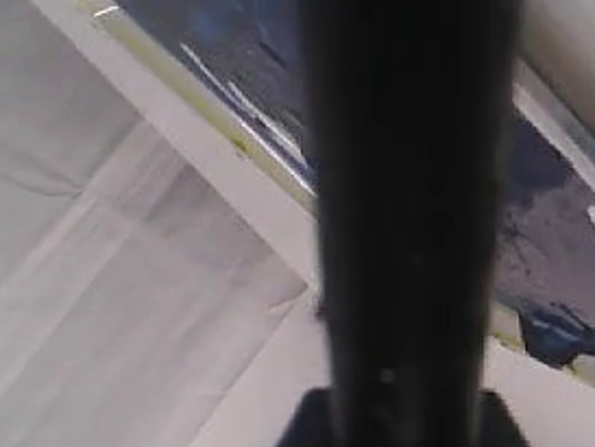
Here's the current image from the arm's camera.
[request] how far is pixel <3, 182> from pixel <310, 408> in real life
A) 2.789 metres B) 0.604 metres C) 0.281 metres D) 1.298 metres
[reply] B)
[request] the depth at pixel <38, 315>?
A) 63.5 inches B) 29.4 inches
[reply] B)
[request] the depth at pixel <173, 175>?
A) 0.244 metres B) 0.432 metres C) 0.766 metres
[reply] C)
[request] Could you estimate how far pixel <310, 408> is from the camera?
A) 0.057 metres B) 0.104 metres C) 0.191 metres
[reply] B)
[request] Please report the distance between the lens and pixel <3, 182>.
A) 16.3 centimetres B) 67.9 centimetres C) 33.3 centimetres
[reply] B)
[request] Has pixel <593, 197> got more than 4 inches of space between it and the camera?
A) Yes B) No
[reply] A)
